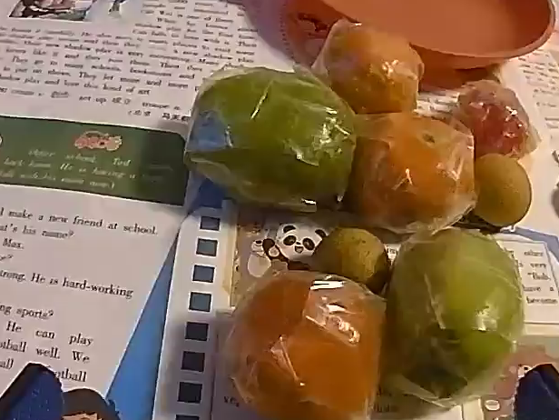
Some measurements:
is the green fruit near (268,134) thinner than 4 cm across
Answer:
no
